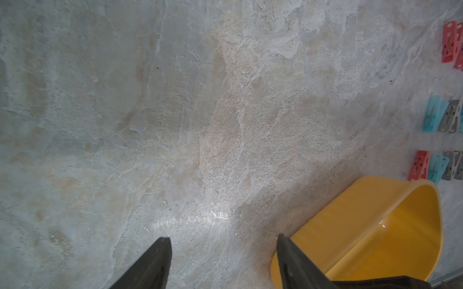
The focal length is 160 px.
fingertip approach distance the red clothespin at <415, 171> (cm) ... 18.2
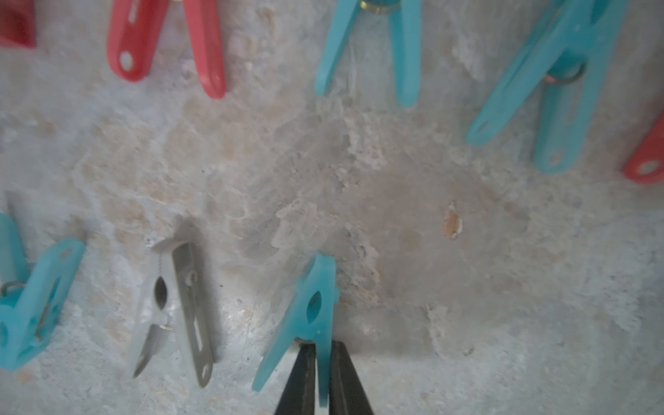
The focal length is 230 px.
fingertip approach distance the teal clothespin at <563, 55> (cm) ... 1.7
